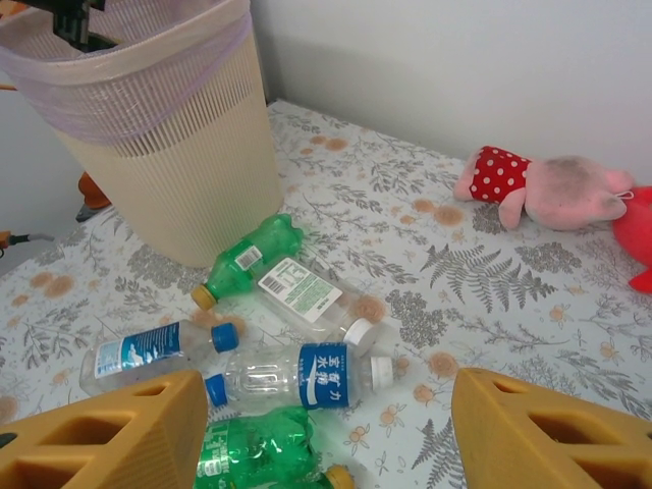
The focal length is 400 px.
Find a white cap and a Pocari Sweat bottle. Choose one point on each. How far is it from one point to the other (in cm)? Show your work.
White cap: at (381, 364), depth ≈ 38.7 cm
Pocari Sweat bottle: at (316, 376), depth ≈ 37.1 cm
Gap across the image ≈ 6.3 cm
Depth gap = 38.7 - 37.1 = 1.6 cm
Distance = √(gap across the image² + depth gap²) = √(6.3² + 1.6²) = 6.5 cm
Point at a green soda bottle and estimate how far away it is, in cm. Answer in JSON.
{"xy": [250, 450], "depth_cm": 33.9}
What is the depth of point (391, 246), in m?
0.549
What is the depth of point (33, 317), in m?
0.544
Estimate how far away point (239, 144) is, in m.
0.487
